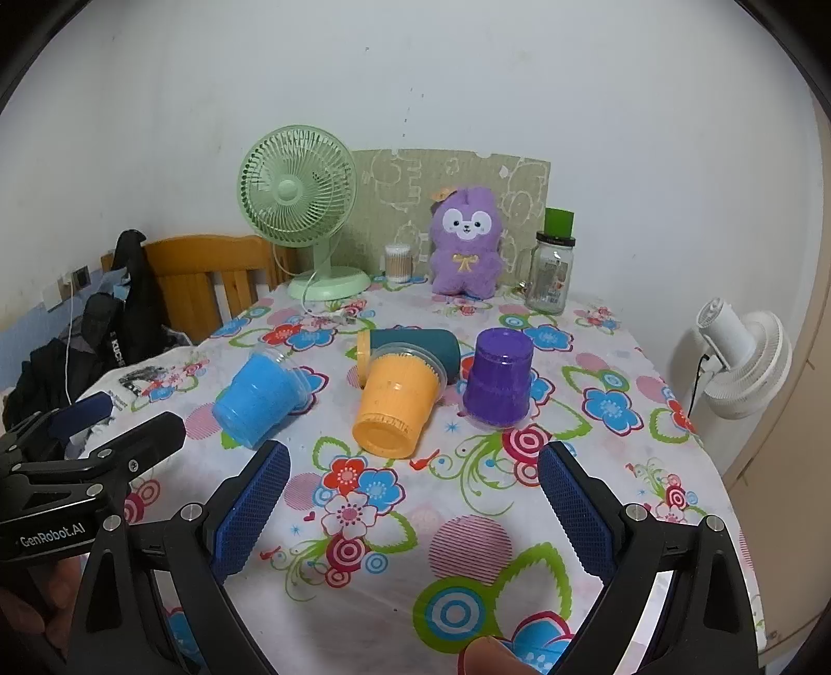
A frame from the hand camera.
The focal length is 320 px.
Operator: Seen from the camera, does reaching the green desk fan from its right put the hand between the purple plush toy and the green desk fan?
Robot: yes
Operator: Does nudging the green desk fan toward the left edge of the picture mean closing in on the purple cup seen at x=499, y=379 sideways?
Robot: no
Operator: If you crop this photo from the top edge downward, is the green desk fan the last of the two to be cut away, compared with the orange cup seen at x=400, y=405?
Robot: no
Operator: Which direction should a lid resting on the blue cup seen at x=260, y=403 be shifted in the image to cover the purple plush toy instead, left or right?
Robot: right
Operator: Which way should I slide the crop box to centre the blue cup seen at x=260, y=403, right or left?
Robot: left
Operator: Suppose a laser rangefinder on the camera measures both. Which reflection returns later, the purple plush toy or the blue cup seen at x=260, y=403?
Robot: the purple plush toy
